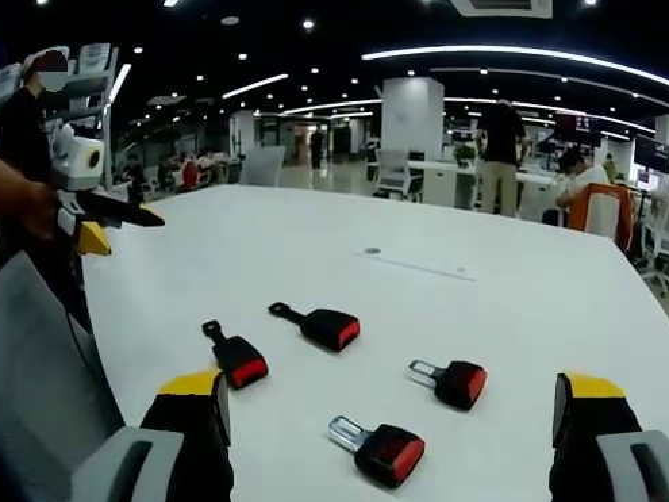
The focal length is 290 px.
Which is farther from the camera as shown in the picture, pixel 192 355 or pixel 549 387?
pixel 192 355

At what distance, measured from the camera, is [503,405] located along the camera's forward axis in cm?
23.9

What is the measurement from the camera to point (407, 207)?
1173 millimetres

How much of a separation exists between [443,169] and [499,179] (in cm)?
66.8

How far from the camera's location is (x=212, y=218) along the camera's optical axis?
108.2 cm

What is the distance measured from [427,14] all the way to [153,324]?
416.2cm

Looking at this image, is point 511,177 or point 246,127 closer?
point 511,177

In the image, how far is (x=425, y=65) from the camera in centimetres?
444.0

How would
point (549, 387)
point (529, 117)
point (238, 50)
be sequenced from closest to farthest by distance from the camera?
point (549, 387) < point (238, 50) < point (529, 117)

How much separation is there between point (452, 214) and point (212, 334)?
96.5 centimetres

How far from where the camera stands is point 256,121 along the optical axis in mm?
6391

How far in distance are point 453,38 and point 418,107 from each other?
1686 millimetres

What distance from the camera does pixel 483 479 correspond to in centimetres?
16.3

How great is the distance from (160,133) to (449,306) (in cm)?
750.4

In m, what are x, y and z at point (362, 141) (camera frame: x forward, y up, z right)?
(5.918, 2.394, 0.567)

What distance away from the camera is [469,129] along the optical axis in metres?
5.333

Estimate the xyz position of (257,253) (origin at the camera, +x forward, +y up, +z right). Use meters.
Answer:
(0.705, -0.006, -0.195)

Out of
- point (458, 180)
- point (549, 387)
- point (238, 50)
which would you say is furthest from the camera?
point (238, 50)

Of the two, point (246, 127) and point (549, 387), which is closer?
point (549, 387)

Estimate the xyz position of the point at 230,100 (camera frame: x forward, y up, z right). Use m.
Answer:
(6.186, 3.720, -2.757)

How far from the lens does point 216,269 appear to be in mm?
617

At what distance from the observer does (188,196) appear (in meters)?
1.688

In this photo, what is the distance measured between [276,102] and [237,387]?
726.8cm
